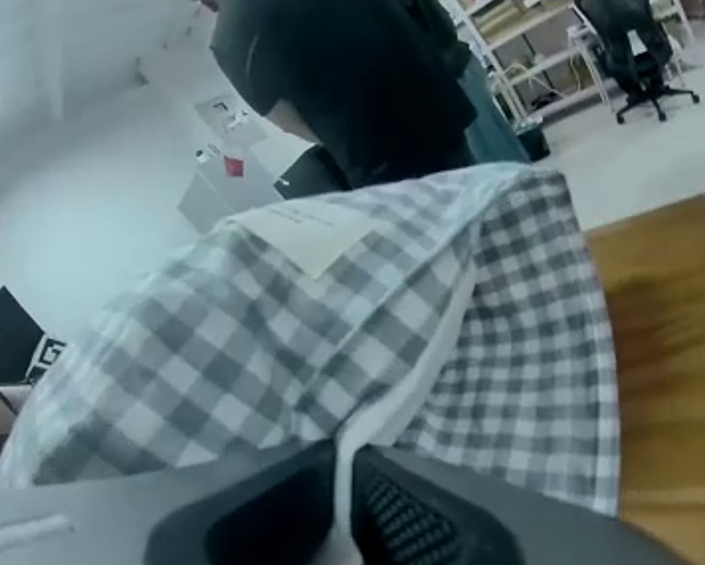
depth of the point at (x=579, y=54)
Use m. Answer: Maybe 2.02 m.
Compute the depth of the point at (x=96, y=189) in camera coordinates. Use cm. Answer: About 181 cm.
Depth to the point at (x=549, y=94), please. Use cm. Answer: Maybe 253 cm.
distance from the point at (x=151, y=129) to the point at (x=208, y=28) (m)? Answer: roughly 1.40 m
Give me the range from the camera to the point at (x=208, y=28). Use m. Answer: I'd say 2.44 m.
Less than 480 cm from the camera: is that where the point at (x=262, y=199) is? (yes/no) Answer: Yes
